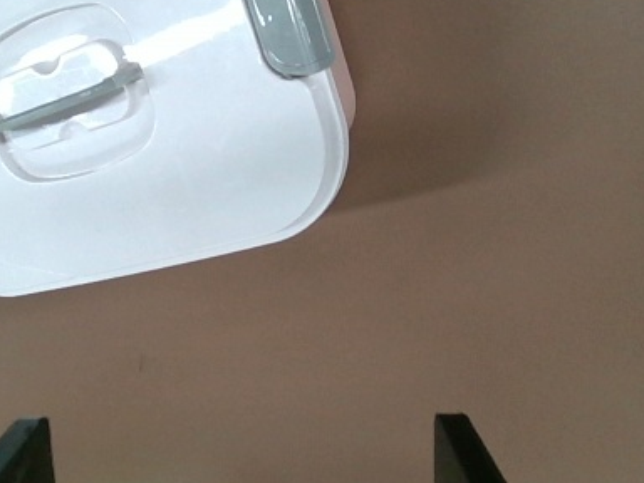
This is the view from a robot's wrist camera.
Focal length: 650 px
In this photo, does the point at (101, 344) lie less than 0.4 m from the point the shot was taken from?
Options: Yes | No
No

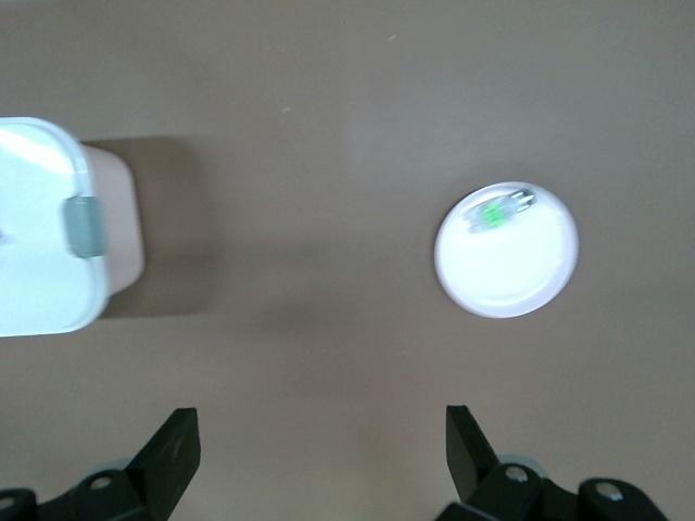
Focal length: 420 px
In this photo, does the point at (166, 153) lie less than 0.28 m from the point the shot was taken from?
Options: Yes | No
No

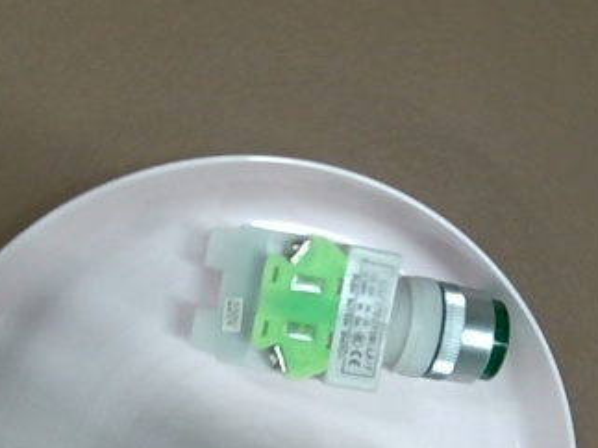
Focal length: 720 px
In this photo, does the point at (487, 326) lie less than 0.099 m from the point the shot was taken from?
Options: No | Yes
No

